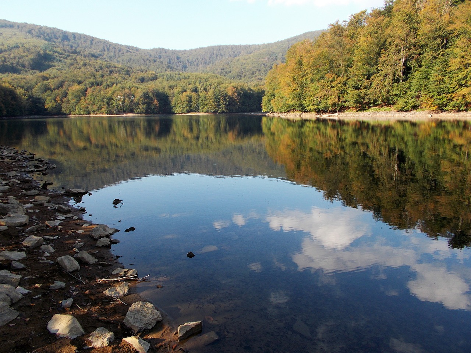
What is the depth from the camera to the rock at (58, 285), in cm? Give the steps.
Edge pixels: (49, 285), (65, 285)
Actual size parallel to the image plane: about 28.0 cm
Size in the image = 65 - 49 = 16 px
Focal length: about 310 px
Distance from the camera = focal length * actual size / size in the image = 310 * 28.0 / 16 = 542.5 cm
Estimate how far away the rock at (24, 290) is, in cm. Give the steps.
Edge pixels: (16, 287), (30, 292)
Actual size parallel to the image plane: about 24.1 cm
Size in the image = sqrt((30 - 16)^2 + (292 - 287)^2) = 15 px
Distance from the camera = focal length * actual size / size in the image = 310 * 24.1 / 15 = 498.1 cm
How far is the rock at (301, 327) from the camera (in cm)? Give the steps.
Edge pixels: (293, 324), (311, 337)
Actual size parallel to the image plane: about 33.5 cm
Size in the image = sqrt((311 - 293)^2 + (337 - 324)^2) = 22 px
Distance from the camera = focal length * actual size / size in the image = 310 * 33.5 / 22 = 472.0 cm
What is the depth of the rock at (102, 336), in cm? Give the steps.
Edge pixels: (88, 338), (114, 338)
Actual size parallel to the image plane: about 36.5 cm
Size in the image = 114 - 88 = 26 px
Distance from the camera = focal length * actual size / size in the image = 310 * 36.5 / 26 = 435.2 cm
